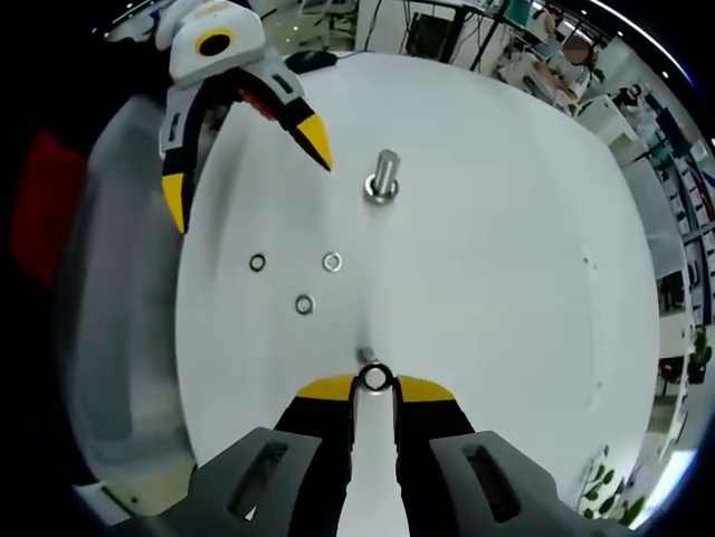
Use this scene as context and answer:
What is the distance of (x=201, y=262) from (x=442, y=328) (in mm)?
273

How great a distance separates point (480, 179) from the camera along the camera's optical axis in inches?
11.02

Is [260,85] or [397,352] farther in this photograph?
[397,352]

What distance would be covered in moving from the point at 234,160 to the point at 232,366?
25.5 cm

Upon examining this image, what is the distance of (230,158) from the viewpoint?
0.257 meters

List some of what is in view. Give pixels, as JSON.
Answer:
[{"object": "small washer", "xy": [378, 379]}]

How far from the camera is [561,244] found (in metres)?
0.273

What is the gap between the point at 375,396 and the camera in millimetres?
206

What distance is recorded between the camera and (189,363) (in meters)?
0.194

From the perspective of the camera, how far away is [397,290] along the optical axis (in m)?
0.233

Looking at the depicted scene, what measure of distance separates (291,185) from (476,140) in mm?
286

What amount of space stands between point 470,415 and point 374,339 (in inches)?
5.56

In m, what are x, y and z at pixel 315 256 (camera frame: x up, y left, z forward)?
(0.017, 0.050, 0.234)

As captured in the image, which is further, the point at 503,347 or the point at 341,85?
the point at 341,85

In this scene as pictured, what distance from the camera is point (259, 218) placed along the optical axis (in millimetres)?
239

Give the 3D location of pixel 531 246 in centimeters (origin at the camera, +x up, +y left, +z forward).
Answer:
(3.7, -22.4, 26.3)

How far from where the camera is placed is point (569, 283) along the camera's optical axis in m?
0.258

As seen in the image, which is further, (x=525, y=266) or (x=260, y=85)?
(x=525, y=266)
